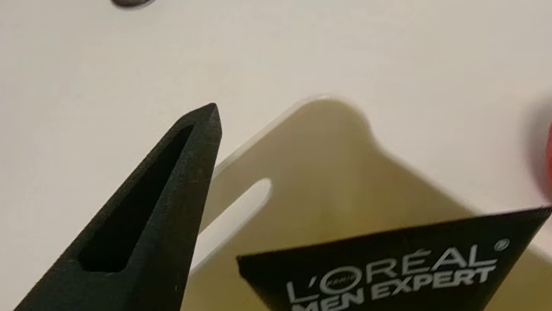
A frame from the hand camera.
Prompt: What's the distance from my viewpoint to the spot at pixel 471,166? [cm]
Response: roughly 27.6 centimetres

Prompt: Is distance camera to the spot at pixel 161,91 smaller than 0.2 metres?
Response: no

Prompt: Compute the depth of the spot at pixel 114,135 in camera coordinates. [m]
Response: roughly 0.319 metres

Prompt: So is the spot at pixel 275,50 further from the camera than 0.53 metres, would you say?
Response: no

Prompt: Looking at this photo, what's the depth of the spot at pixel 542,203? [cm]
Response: roughly 26.0 centimetres

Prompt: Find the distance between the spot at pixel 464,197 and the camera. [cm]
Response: roughly 26.8 centimetres

